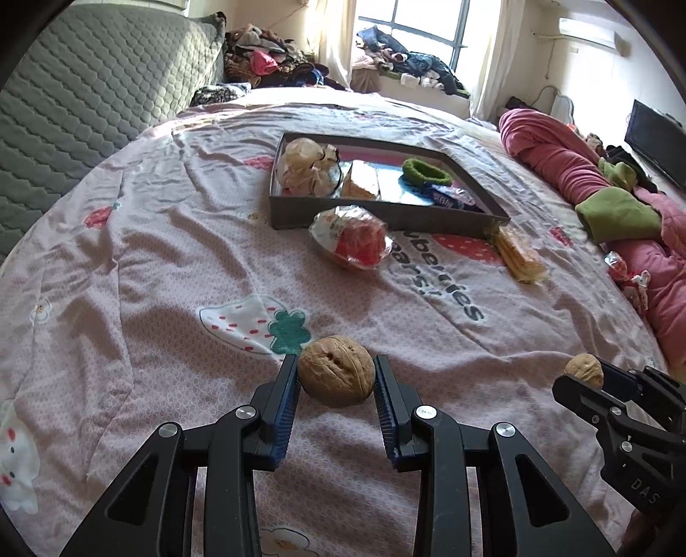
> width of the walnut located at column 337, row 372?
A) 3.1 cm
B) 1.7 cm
A
